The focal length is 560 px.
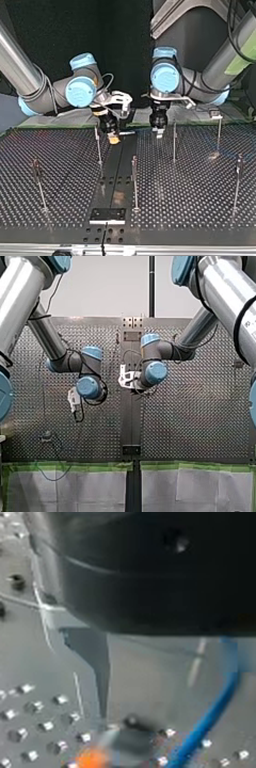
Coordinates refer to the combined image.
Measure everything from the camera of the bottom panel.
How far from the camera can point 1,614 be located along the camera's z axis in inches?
13.76

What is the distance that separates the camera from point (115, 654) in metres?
0.339

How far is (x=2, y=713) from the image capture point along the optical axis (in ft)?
0.950

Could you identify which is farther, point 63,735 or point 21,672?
point 21,672

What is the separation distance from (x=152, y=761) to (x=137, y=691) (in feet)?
0.163

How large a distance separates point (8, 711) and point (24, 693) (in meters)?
0.016

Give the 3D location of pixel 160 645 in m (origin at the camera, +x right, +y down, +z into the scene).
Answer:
(0.021, 0.003, 0.352)

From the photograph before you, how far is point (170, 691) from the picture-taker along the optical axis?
1.059 ft

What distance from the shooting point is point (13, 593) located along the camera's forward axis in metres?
0.368

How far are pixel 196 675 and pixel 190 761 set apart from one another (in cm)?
6.6

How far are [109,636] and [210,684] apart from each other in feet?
0.228

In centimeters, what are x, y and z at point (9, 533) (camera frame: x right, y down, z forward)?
(-8.6, -7.8, 42.2)

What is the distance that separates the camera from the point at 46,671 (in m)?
0.319

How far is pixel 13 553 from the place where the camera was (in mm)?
403

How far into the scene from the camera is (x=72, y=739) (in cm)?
28.4

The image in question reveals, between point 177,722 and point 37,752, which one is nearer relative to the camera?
point 37,752

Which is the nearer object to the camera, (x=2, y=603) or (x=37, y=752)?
(x=37, y=752)
